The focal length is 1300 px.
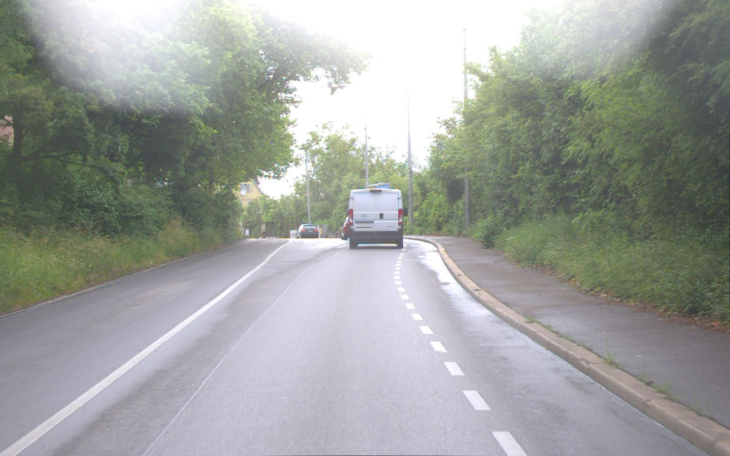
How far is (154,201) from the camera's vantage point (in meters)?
38.8

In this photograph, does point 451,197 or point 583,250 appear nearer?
point 583,250

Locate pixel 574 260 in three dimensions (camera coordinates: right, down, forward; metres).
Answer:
(4.18, 0.72, 25.66)

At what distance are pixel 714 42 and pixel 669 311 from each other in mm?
3660

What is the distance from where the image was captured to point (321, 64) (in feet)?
201

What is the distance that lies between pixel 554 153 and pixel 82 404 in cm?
2003

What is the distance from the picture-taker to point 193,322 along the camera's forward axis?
17.9m

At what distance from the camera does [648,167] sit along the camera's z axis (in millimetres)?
20975

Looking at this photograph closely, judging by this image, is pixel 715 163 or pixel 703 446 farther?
pixel 715 163

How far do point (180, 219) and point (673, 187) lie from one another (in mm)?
33766

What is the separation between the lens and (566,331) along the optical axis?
14.6 metres

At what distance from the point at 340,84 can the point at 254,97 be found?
16.6m

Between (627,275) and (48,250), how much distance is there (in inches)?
544

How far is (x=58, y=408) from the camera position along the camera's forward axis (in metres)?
10.3

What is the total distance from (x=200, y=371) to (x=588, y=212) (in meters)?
17.8

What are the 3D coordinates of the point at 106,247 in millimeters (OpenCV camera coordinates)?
(-6330, 589, 32150)

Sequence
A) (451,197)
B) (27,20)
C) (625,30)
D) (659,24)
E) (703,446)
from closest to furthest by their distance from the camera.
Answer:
(703,446)
(659,24)
(625,30)
(27,20)
(451,197)

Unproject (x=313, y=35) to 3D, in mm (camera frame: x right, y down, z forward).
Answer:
(-2363, -8968, 62704)

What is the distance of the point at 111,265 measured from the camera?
3202 centimetres

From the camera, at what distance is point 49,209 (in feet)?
101

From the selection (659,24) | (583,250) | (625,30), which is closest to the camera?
(659,24)

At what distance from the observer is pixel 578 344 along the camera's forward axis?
13.5 metres

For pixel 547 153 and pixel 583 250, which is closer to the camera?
pixel 583 250
